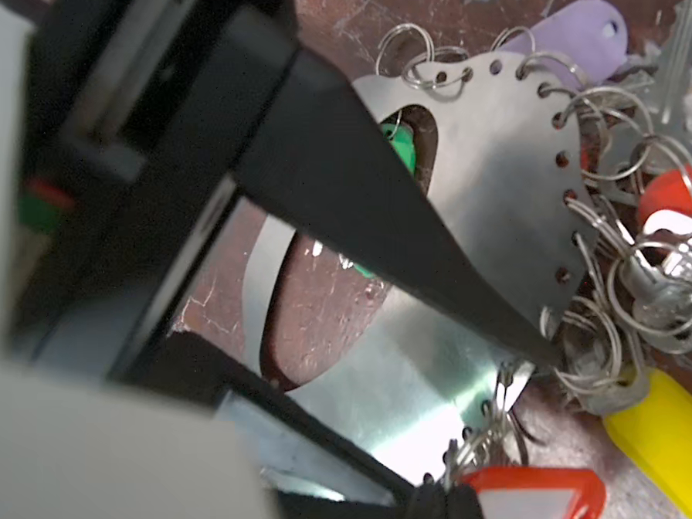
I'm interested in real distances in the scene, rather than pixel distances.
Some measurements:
The spot at pixel <354, 498> and the spot at pixel <685, 192> sit about 10 cm from each other.
Along the camera's viewing axis, the spot at pixel <568, 157> is 13 cm out.
From the lens, the spot at pixel <685, 192> is about 11 cm away.
The spot at pixel <80, 156> has a depth from the camera of 8 cm.
The camera sees the spot at pixel <354, 498> at a depth of 13 cm.
